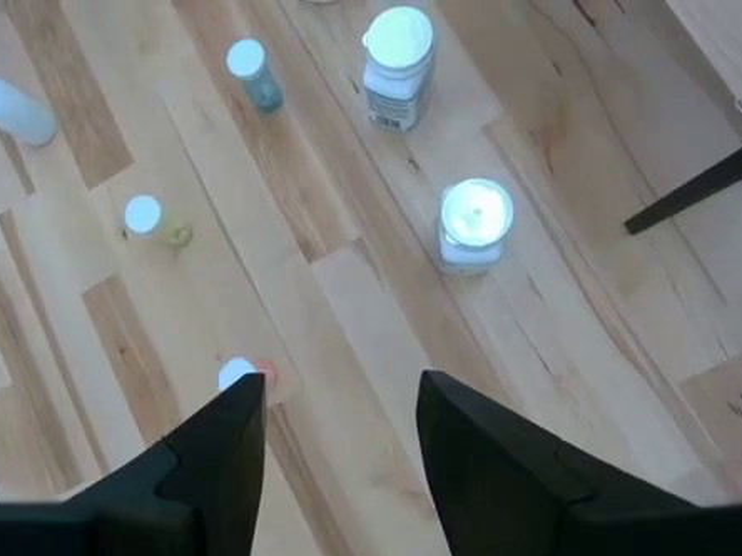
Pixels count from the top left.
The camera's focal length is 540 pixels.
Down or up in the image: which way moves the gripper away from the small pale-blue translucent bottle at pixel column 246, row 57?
down
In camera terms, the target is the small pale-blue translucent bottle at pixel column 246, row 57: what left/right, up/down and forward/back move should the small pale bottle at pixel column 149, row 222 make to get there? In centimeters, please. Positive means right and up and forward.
(+6.6, +11.1, -0.5)
